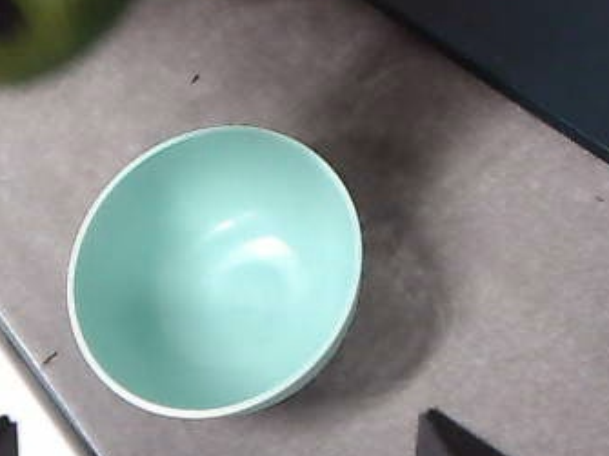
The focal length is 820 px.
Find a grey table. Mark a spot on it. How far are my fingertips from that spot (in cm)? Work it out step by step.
Where the fingertips would meet: pixel (221, 439), depth ≈ 12.3 cm
Grey table: pixel (562, 300), depth ≈ 32.4 cm
Ahead = object depth - fingertip depth = 32.4 - 12.3 = 20.1 cm
Right of the fingertips ≈ 13.6 cm
Down from the fingertips ≈ -0.7 cm
Distance = sqrt(ahead^2 + right^2 + down^2) = sqrt(20.1^2 + 13.6^2 + (-0.7)^2) = 24.3 cm
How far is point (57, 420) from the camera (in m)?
0.38
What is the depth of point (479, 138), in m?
0.36
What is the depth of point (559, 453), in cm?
30.5
